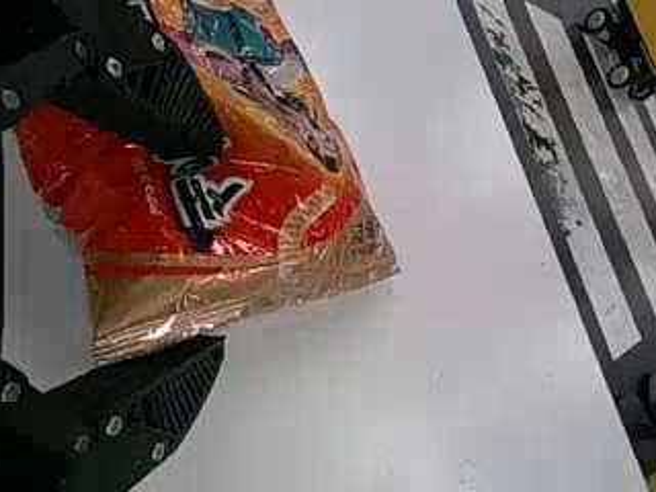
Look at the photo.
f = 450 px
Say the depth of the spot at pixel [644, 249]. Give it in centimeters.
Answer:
approximately 258.3 cm
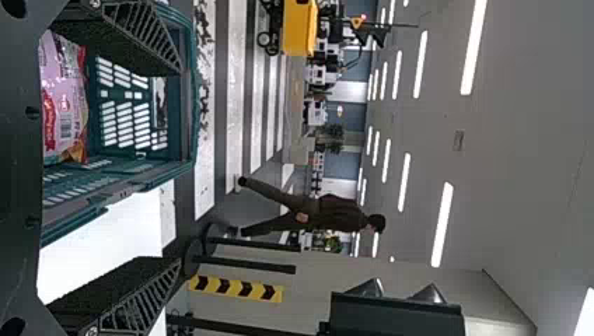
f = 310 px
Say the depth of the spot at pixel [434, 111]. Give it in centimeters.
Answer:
approximately 487.5 cm
